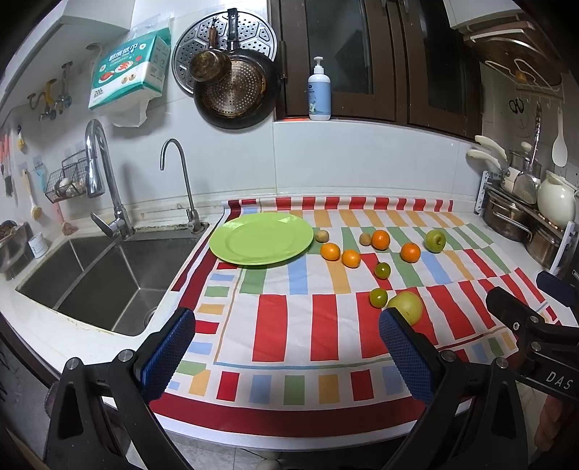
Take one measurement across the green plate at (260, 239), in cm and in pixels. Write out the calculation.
Physical span ≈ 21.9 cm
Edges: (209, 245), (312, 232)
Apparent span = √((312 − 209)² + (245 − 232)²) = 104 px
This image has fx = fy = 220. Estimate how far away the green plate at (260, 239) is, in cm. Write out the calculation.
Distance from the camera = focal length × physical span / apparent span = 220 × 21.9 / 104 = 46.3 cm
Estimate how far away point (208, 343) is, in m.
0.26
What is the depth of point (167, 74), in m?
0.42
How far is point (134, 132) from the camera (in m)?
0.51
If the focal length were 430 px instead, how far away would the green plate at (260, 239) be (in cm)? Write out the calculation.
Distance from the camera = focal length × physical span / apparent span = 430 × 21.9 / 104 = 90.5 cm
